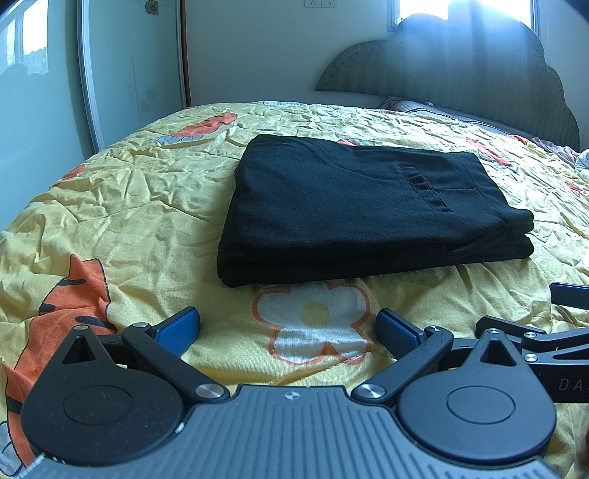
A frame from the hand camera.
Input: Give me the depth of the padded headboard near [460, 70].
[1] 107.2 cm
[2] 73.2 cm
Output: [1]
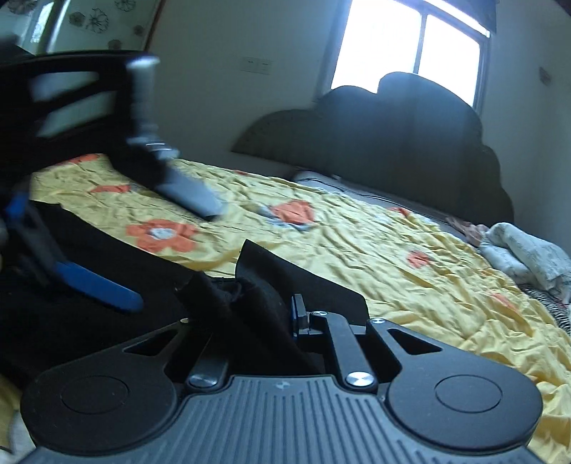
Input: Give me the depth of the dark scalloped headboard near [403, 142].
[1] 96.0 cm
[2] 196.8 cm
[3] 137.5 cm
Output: [3]
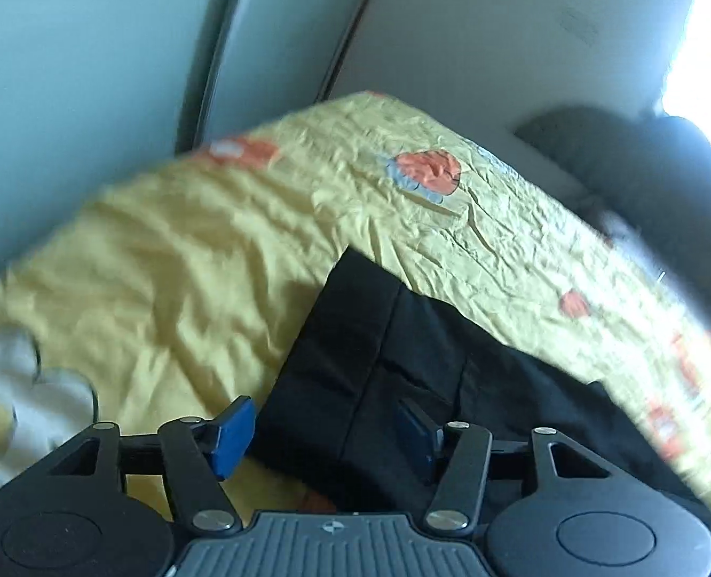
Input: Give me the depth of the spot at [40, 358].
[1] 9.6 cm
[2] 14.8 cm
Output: [2]
